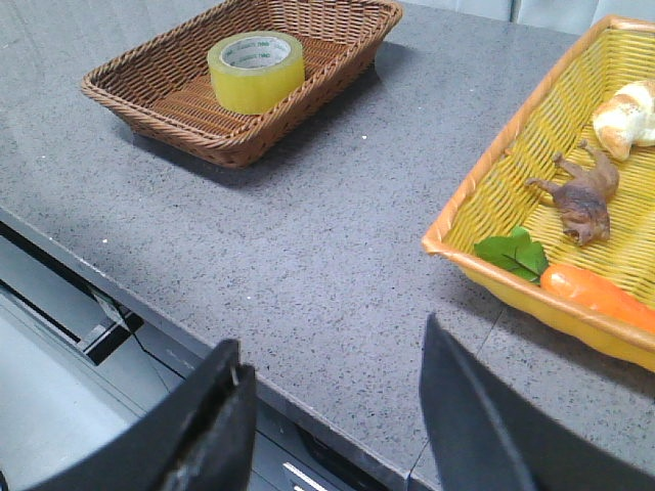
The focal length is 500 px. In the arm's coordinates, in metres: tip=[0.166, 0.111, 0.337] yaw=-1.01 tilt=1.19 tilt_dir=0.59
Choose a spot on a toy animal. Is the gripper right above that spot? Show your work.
Toy animal: pixel (583, 193)
Spot straight below the gripper: below the picture
Offset right in the picture ≈ 0.192 m
Offset up in the picture ≈ 0.259 m
Picture right, in the arm's axes = (cos(yaw), sin(yaw)) = (cos(-1.01), sin(-1.01)) = (0.532, -0.847)
Picture up, in the arm's axes = (-sin(yaw), cos(yaw)) = (0.847, 0.532)
Move = offset right · picture right + offset up · picture up = 0.192 · (0.532, -0.847) + 0.259 · (0.847, 0.532) = (0.322, -0.025) m
Target = tip + move = (0.166, 0.111) + (0.322, -0.025) = (0.488, 0.086) m
Distance to move = √(0.322² + (-0.025)²) = 0.323 m
Lined up (within 0.02 m)? 0.323 ≥ 0.02, so no
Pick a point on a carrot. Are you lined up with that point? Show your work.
Carrot: pixel (598, 295)
Spot straight below the gripper: below the picture
Offset right in the picture ≈ 0.165 m
Offset up in the picture ≈ 0.158 m
Picture right, in the arm's axes = (cos(yaw), sin(yaw)) = (cos(-1.01), sin(-1.01)) = (0.532, -0.847)
Picture up, in the arm's axes = (-sin(yaw), cos(yaw)) = (0.847, 0.532)
Move = offset right · picture right + offset up · picture up = 0.165 · (0.532, -0.847) + 0.158 · (0.847, 0.532) = (0.222, -0.056) m
Target = tip + move = (0.166, 0.111) + (0.222, -0.056) = (0.388, 0.055) m
Distance to move = √(0.222² + (-0.056)²) = 0.229 m
Lined up (within 0.02 m)? 0.229 ≥ 0.02, so no
